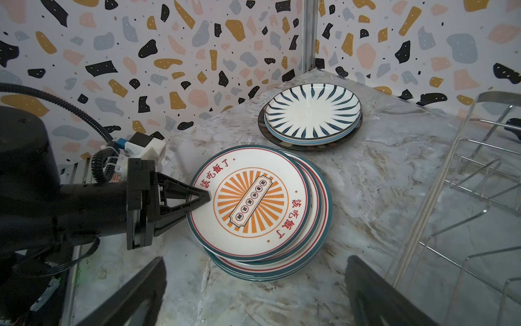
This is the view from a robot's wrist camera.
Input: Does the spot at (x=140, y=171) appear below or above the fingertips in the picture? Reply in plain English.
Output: In the picture, the spot at (x=140, y=171) is above the fingertips.
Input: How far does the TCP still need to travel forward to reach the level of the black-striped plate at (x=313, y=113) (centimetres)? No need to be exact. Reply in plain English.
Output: Measured along the approach axis, the fingertips are short of the black-striped plate at (x=313, y=113) by 35 cm.
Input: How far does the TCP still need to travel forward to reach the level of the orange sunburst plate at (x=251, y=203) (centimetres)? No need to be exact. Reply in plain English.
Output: Measured along the approach axis, the fingertips are short of the orange sunburst plate at (x=251, y=203) by 15 cm.
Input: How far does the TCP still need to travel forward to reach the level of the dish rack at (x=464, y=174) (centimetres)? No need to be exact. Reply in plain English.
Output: Measured along the approach axis, the fingertips are short of the dish rack at (x=464, y=174) by 18 cm.
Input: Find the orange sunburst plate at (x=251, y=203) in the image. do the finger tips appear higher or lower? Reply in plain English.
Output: The finger tips are lower in the image.
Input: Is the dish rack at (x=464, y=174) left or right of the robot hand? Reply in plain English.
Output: With the gripper as reference, the dish rack at (x=464, y=174) sits to the right.
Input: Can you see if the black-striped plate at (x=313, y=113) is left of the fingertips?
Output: no
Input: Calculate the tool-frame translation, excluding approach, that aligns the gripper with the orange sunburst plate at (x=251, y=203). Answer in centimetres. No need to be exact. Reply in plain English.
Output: To center the orange sunburst plate at (x=251, y=203) on the tool axis, the gripper moves 1 cm to the left and 9 cm down.
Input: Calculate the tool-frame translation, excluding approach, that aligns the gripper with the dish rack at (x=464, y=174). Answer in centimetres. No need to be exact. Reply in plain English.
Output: The alignment correction needed for the dish rack at (x=464, y=174) in the end effector's frame is 33 cm to the right and 6 cm down.
